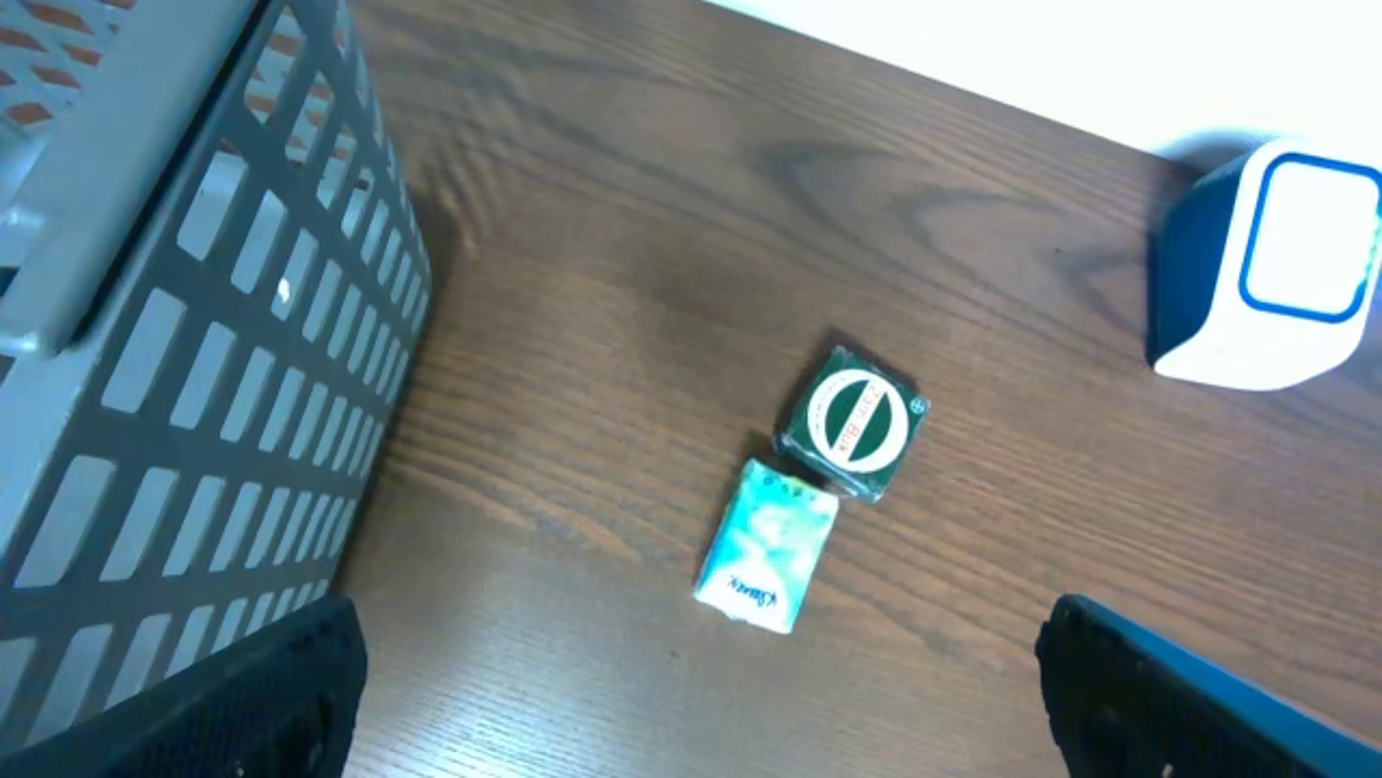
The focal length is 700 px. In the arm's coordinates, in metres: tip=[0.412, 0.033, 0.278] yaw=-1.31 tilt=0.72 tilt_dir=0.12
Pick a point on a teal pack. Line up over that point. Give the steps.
Teal pack: at (769, 547)
Where the gripper would land: (624, 590)
Offset right in the image ≈ 0.070 m
Offset up in the image ≈ 0.022 m
Image right, in the arm's axes = (cos(yaw), sin(yaw)) = (cos(-1.31), sin(-1.31)) = (0.258, -0.966)
Image up, in the arm's axes = (-sin(yaw), cos(yaw)) = (0.966, 0.258)
Move = offset right × image right + offset up × image up = 0.070 × (0.258, -0.966) + 0.022 × (0.966, 0.258) = (0.039, -0.062) m
Target = tip + move = (0.412, 0.033) + (0.039, -0.062) = (0.451, -0.029) m
Length of the move = √(0.039² + (-0.062)²) = 0.073 m
Lined up already (within 0.02 m)? 0.073 ≥ 0.02, so no
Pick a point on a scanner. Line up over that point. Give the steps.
Scanner: at (1275, 271)
Where the gripper would land: (624, 590)
Offset right in the image ≈ 0.338 m
Offset up in the image ≈ 0.170 m
Image right, in the arm's axes = (cos(yaw), sin(yaw)) = (cos(-1.31), sin(-1.31)) = (0.258, -0.966)
Image up, in the arm's axes = (-sin(yaw), cos(yaw)) = (0.966, 0.258)
Move = offset right × image right + offset up × image up = 0.338 × (0.258, -0.966) + 0.170 × (0.966, 0.258) = (0.251, -0.283) m
Target = tip + move = (0.412, 0.033) + (0.251, -0.283) = (0.663, -0.250) m
Length of the move = √(0.251² + (-0.283)²) = 0.378 m
Lined up already (within 0.02 m)? 0.378 ≥ 0.02, so no
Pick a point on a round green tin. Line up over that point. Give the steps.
Round green tin: at (860, 418)
Where the gripper would land: (624, 590)
Offset right in the image ≈ 0.122 m
Offset up in the image ≈ 0.091 m
Image right, in the arm's axes = (cos(yaw), sin(yaw)) = (cos(-1.31), sin(-1.31)) = (0.258, -0.966)
Image up, in the arm's axes = (-sin(yaw), cos(yaw)) = (0.966, 0.258)
Move = offset right × image right + offset up × image up = 0.122 × (0.258, -0.966) + 0.091 × (0.966, 0.258) = (0.119, -0.094) m
Target = tip + move = (0.412, 0.033) + (0.119, -0.094) = (0.531, -0.061) m
Length of the move = √(0.119² + (-0.094)²) = 0.152 m
Lined up already (within 0.02 m)? 0.152 ≥ 0.02, so no
